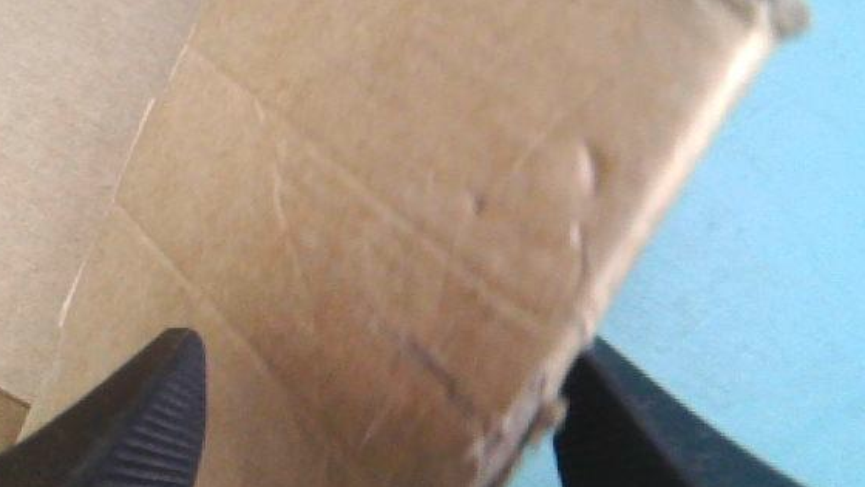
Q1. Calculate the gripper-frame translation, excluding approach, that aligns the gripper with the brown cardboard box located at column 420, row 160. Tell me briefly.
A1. 7 mm right and 33 mm up.

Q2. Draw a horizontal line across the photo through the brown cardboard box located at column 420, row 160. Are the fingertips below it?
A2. Yes.

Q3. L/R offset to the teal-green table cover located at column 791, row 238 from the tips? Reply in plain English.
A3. For the teal-green table cover located at column 791, row 238: 111 mm right.

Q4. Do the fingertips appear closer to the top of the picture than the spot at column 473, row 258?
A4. No.

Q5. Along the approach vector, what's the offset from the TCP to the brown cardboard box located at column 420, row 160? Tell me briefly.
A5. About 16 mm, forward only.

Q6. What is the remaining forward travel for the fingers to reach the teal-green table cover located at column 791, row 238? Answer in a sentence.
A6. The teal-green table cover located at column 791, row 238 is 86 mm ahead.

